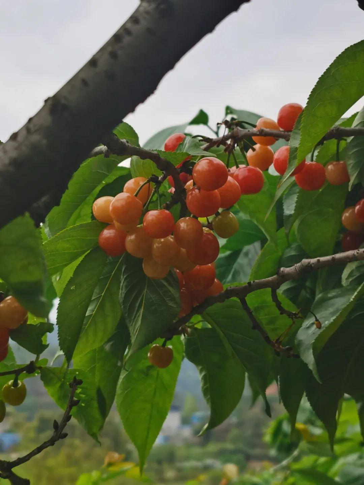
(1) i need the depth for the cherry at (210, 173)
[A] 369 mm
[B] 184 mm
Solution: A
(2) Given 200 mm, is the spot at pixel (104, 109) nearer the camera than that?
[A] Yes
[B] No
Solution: B
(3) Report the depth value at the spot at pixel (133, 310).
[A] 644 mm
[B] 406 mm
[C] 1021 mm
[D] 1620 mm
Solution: B
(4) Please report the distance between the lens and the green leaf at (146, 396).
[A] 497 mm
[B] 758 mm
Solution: A
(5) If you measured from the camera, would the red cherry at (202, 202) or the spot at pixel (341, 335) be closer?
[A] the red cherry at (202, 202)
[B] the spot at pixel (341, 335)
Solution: A
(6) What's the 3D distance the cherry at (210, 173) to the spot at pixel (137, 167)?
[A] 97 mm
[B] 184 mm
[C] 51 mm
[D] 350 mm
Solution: C
